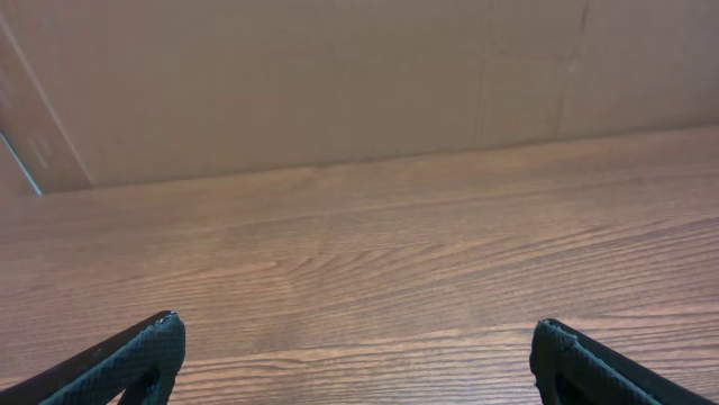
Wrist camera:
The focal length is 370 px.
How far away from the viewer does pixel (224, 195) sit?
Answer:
About 55.9 centimeters.
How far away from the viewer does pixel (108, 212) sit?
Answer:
About 54.3 centimeters.
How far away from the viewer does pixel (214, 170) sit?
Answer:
About 62.3 centimeters.
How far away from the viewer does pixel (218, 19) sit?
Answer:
About 49.5 centimeters.
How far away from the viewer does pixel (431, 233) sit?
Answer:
About 42.7 centimeters.
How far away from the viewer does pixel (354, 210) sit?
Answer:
About 48.6 centimeters.
